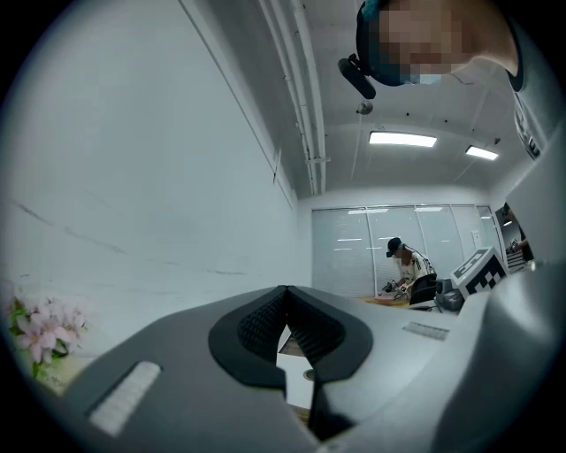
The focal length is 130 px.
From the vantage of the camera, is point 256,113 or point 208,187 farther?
point 256,113

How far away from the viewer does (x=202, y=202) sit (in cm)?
52.7

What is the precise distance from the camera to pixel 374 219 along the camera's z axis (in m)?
2.05

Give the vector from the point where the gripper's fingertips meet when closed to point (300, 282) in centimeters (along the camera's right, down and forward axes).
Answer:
(25.0, 84.8, 187.9)

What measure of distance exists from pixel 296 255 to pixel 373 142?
6.589 ft

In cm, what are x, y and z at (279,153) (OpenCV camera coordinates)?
(-4.7, -86.8, 149.7)

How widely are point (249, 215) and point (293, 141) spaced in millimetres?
2109

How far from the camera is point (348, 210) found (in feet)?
7.34

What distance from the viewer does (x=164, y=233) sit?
1.190ft

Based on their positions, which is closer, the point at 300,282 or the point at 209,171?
the point at 209,171

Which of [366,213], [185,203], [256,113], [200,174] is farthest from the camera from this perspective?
[366,213]

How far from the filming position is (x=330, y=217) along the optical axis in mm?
2285

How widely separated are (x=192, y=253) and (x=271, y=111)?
174.5cm

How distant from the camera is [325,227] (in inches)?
88.34

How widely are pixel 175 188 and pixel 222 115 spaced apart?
52.1 centimetres

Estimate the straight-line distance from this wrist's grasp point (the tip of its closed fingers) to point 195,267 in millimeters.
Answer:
531

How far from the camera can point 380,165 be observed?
2.30 meters

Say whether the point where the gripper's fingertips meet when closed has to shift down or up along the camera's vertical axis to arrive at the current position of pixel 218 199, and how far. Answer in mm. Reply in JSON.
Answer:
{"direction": "up", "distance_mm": 182}

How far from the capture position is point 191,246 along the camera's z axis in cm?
46.6

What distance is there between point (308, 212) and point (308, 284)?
1.23m

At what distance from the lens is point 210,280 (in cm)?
53.9

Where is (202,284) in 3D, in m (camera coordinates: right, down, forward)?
(-0.350, 0.254, 0.494)

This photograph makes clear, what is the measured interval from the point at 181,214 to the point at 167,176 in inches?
5.81

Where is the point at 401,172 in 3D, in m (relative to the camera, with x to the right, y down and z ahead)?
(2.463, -1.113, 2.138)

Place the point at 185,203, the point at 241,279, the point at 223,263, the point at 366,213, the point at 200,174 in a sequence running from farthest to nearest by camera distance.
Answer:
the point at 366,213 → the point at 241,279 → the point at 223,263 → the point at 200,174 → the point at 185,203

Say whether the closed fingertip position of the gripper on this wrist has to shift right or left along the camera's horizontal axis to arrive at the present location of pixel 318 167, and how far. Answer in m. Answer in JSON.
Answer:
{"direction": "right", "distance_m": 0.534}

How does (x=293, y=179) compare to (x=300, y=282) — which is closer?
(x=300, y=282)
